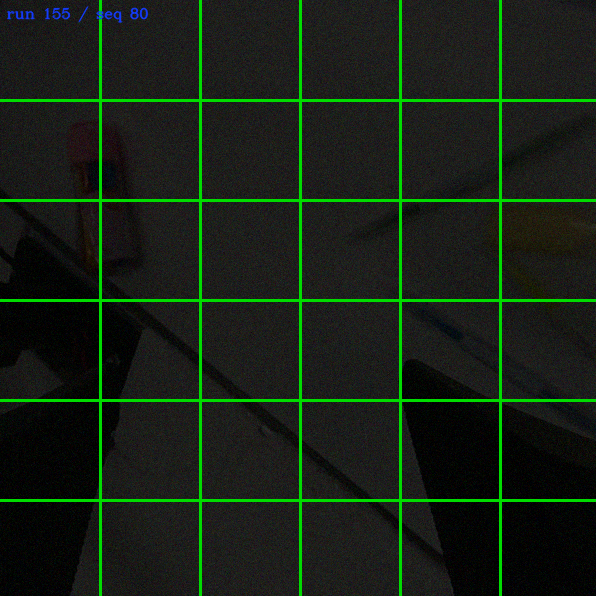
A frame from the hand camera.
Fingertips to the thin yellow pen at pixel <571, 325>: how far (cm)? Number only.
19.6
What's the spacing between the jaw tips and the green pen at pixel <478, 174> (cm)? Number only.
19.7
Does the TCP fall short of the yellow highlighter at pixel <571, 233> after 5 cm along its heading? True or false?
True
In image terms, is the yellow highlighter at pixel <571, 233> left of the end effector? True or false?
False
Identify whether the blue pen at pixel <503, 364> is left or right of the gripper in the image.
right
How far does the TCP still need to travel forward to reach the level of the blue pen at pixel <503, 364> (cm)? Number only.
7.0
